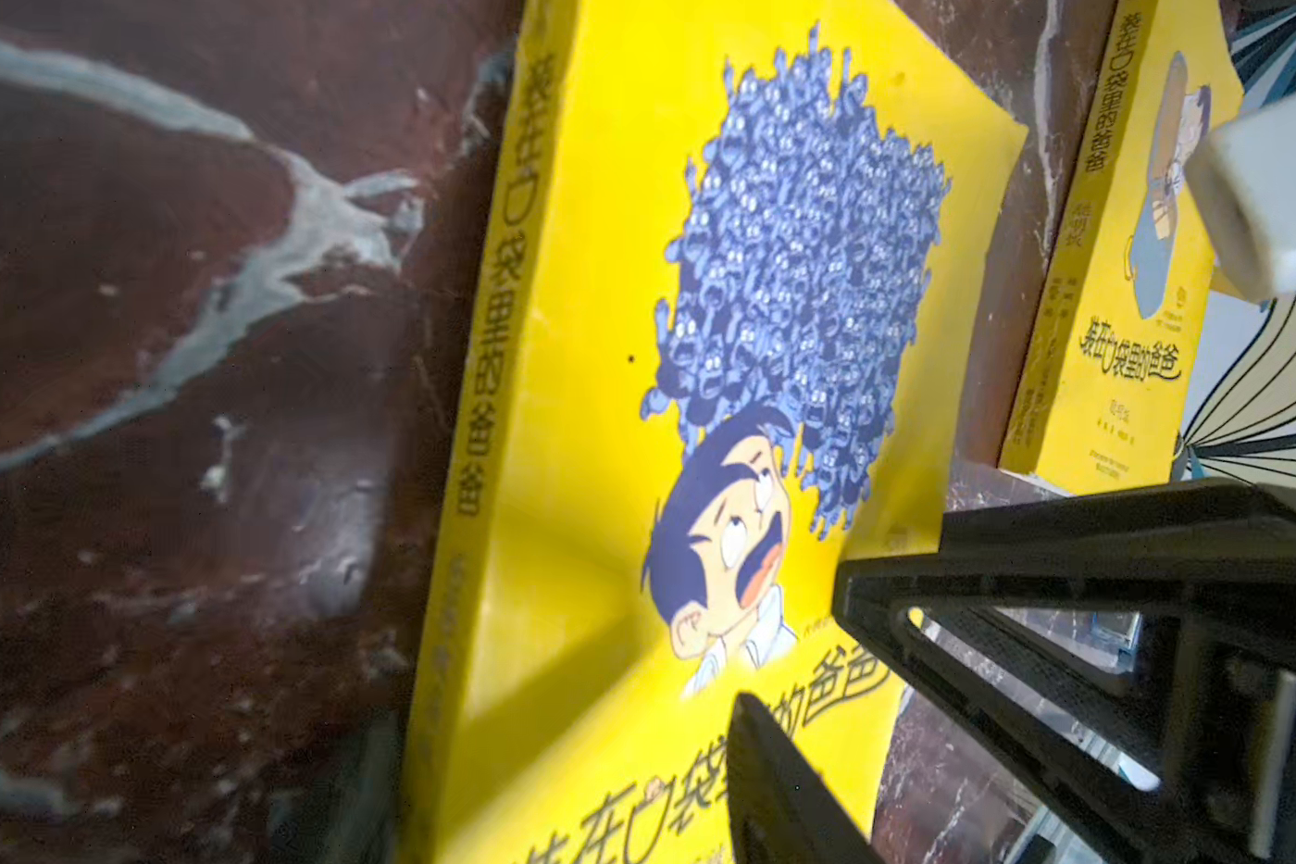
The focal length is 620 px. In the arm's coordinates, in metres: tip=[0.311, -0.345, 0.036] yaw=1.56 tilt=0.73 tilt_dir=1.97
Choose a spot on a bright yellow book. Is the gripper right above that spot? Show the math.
Bright yellow book: pixel (753, 168)
Where the gripper would land: (553, 710)
Gap right in the image ~ 0.043 m
Gap up in the image ~ 0.078 m
Image right, in the arm's axes = (cos(yaw), sin(yaw)) = (cos(1.56), sin(1.56)) = (0.011, 1.000)
Image up, in the arm's axes = (-sin(yaw), cos(yaw)) = (-1.000, 0.011)
Move = gap right * image right + gap up * image up = 0.043 * (0.011, 1.000) + 0.078 * (-1.000, 0.011) = (-0.078, 0.044) m
Target = tip + move = (0.311, -0.345) + (-0.078, 0.044) = (0.233, -0.301) m
Distance to move = sqrt((-0.078)**2 + 0.044**2) = 0.090 m
Lined up (within 0.02 m)? 0.090 >= 0.02, so no
